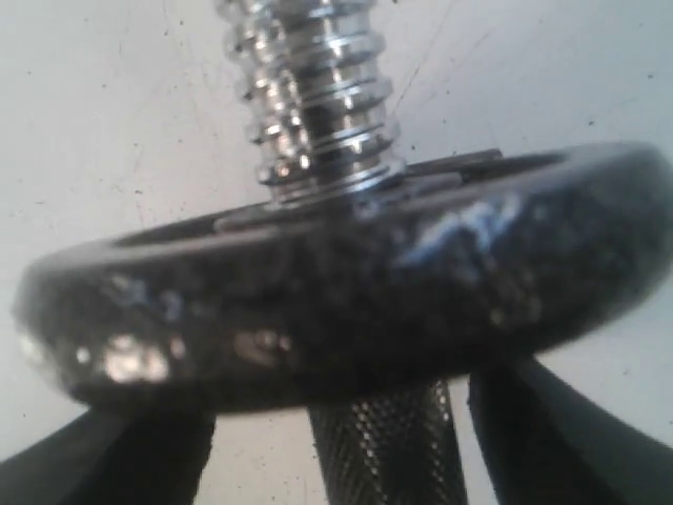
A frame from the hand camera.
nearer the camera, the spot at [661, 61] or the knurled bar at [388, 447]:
knurled bar at [388, 447]
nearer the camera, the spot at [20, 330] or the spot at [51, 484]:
spot at [51, 484]
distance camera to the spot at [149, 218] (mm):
146
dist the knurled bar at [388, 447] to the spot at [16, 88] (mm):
135
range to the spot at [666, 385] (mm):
140
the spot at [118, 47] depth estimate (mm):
139
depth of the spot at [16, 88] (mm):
143
